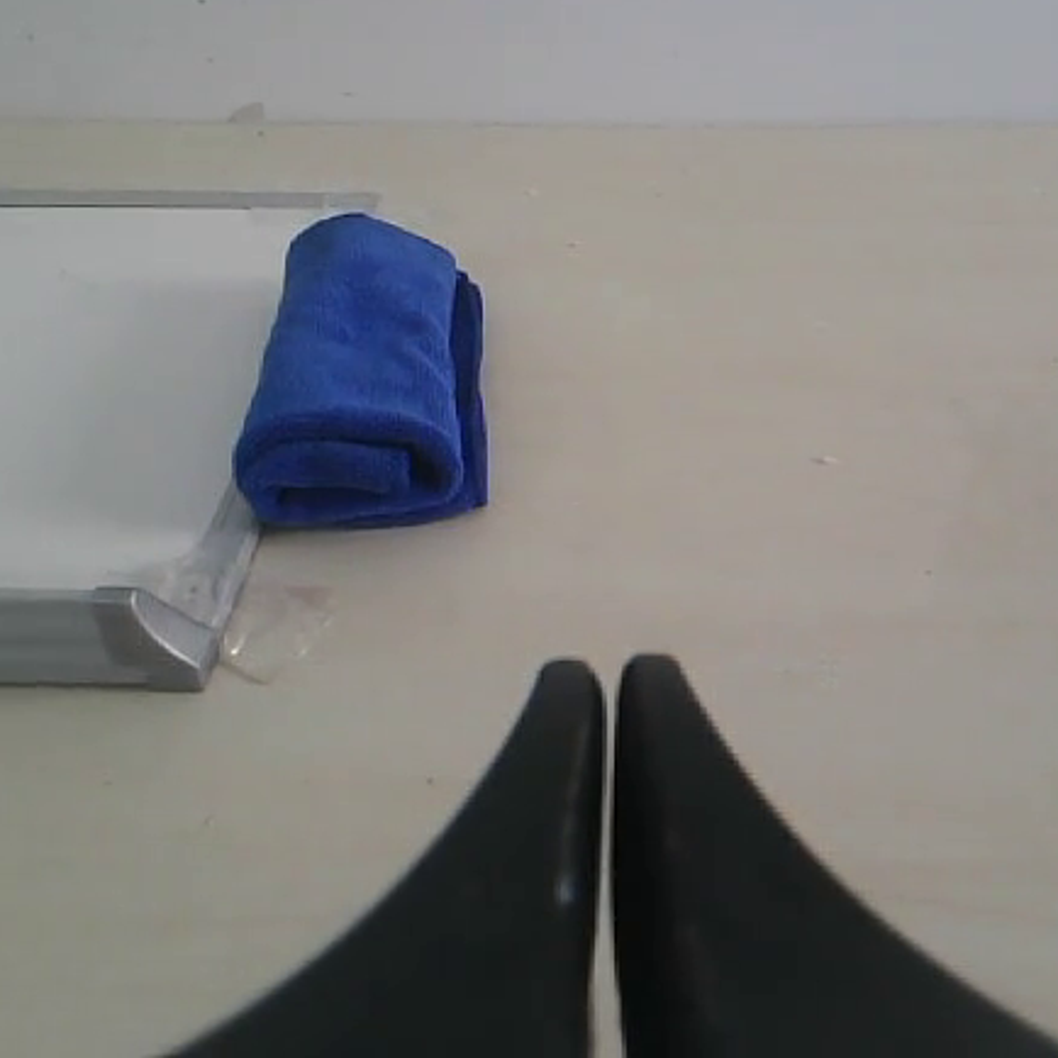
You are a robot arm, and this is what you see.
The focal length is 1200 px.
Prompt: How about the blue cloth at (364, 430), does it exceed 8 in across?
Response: No

